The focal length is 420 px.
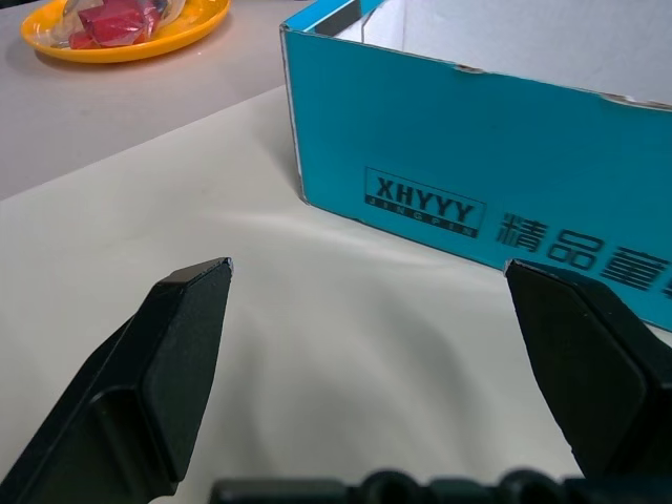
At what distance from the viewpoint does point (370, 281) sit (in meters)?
0.183

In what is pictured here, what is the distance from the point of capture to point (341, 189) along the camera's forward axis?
202mm

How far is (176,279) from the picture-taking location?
8.1cm

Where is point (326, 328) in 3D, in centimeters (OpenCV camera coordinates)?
(-0.5, 3.0, 16.6)

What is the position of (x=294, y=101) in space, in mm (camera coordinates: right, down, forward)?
(-19, -65, 178)

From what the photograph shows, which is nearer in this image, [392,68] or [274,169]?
[392,68]

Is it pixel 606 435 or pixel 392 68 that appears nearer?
pixel 606 435

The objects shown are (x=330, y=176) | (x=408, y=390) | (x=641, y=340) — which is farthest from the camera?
(x=330, y=176)

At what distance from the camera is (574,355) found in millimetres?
74

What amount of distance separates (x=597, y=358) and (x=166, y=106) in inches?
12.15

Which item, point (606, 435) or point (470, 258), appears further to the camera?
point (470, 258)

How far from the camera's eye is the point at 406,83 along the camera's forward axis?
14.8 cm

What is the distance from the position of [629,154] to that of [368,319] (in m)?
0.106

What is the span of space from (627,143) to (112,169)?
0.251 meters

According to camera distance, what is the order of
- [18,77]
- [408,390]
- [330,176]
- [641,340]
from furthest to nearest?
[18,77] > [330,176] > [408,390] > [641,340]

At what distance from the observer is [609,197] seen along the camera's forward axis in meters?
0.142

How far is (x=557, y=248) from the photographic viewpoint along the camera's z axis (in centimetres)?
16.6

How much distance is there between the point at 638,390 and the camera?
6.0 cm

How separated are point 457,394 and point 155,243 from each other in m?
0.152

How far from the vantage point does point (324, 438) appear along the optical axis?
0.136 m

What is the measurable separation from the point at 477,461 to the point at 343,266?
95 mm

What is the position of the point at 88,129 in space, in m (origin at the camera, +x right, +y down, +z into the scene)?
(-0.172, -0.085, 0.282)

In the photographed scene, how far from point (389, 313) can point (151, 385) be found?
4.75 inches
